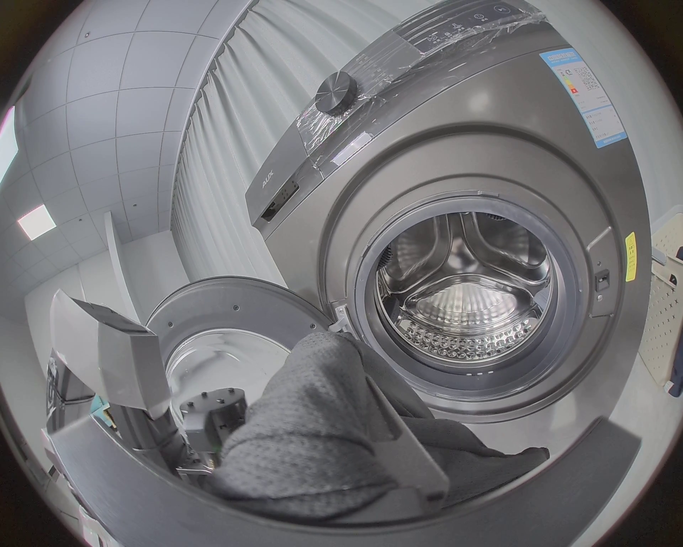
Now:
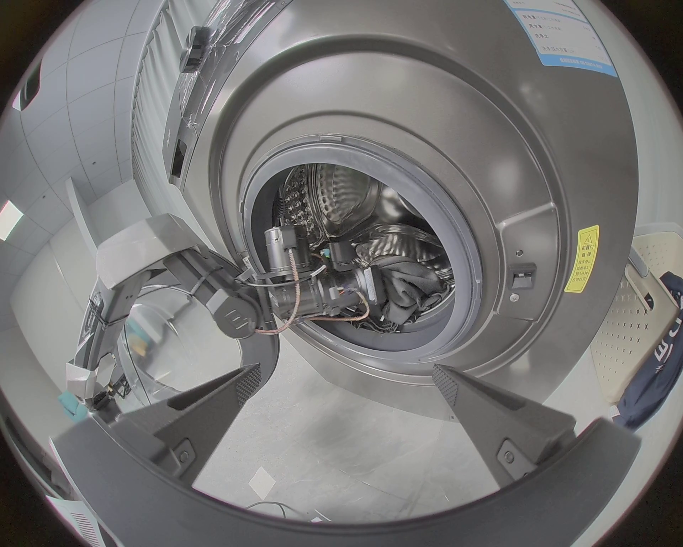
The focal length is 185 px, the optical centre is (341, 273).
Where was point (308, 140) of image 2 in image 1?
[467, 194]
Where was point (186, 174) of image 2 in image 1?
[283, 219]
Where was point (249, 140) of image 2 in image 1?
[393, 189]
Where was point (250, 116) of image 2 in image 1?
[400, 168]
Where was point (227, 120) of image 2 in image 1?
[371, 168]
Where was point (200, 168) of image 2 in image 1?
[313, 211]
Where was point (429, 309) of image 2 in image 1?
[522, 342]
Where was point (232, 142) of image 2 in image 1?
[367, 189]
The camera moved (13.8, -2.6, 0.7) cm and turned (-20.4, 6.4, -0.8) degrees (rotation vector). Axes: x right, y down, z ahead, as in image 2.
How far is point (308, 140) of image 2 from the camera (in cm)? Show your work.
In image 1: (467, 194)
Lens distortion: too large to triangulate
Estimated depth ≈ 12.5 cm
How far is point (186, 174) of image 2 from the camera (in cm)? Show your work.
In image 1: (283, 219)
Lens distortion: too large to triangulate
Estimated depth ≈ 23.6 cm
